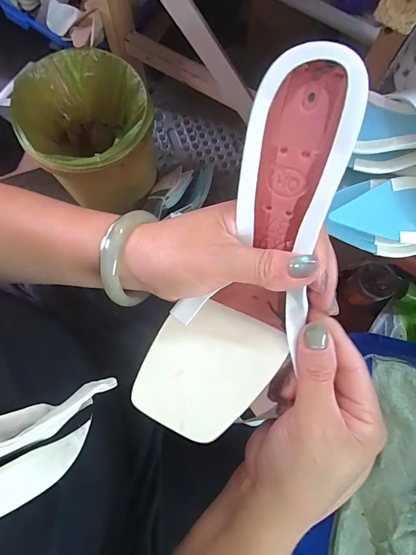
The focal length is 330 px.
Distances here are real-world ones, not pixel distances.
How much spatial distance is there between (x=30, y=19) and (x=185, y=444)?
1083 millimetres

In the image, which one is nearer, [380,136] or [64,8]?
[380,136]

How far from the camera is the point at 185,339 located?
23.3 centimetres

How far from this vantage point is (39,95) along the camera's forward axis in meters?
0.720

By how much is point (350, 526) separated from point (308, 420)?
345mm

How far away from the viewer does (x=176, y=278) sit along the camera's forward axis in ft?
0.653

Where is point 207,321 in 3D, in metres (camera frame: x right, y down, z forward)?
(0.000, 0.031, 0.235)

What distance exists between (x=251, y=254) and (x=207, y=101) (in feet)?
3.025

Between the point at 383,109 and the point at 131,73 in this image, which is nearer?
the point at 383,109

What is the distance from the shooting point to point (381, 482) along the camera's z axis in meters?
0.416

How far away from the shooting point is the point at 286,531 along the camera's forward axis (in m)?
0.190

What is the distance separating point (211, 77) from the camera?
2.515 ft

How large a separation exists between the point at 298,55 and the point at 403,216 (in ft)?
0.943

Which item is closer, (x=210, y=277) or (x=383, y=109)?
(x=210, y=277)

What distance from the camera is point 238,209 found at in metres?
0.194

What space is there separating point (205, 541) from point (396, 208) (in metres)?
0.373

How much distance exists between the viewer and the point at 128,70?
27.19 inches

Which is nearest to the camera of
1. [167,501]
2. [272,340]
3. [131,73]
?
[272,340]

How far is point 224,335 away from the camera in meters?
0.229

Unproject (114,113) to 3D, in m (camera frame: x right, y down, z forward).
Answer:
(-0.222, -0.389, 0.795)

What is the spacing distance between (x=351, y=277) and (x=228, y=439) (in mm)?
533

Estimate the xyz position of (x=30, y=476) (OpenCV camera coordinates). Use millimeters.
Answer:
(-88, 99, 166)

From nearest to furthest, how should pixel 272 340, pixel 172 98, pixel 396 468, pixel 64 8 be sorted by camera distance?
pixel 272 340 → pixel 396 468 → pixel 64 8 → pixel 172 98
